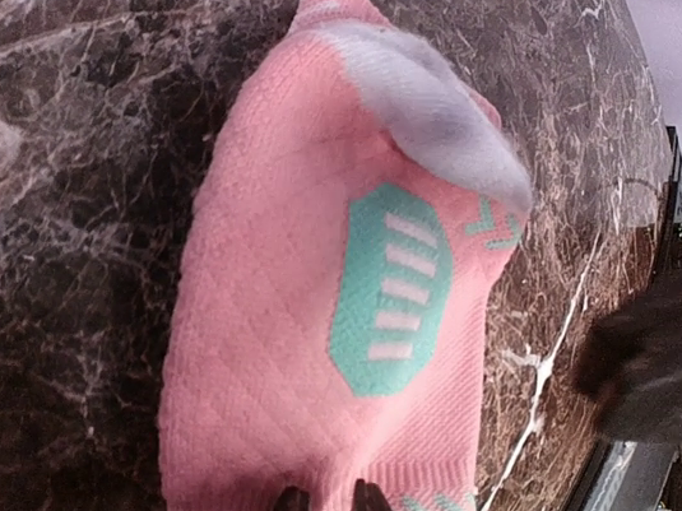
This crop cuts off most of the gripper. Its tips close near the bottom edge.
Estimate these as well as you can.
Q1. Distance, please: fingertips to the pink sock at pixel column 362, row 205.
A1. 6.8cm

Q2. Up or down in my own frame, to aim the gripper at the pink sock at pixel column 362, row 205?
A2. up

